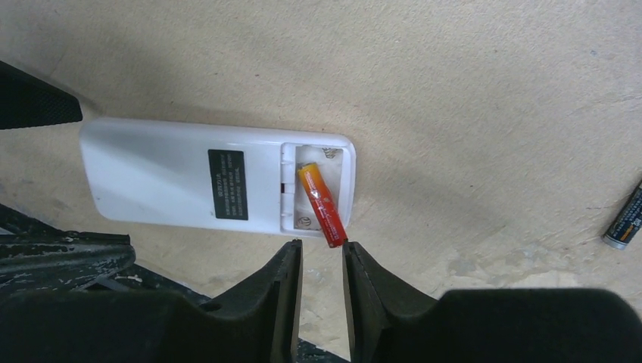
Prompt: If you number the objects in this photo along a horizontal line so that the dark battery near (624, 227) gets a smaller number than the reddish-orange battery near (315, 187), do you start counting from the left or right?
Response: Right

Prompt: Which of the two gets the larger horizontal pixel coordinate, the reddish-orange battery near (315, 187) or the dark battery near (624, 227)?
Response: The dark battery

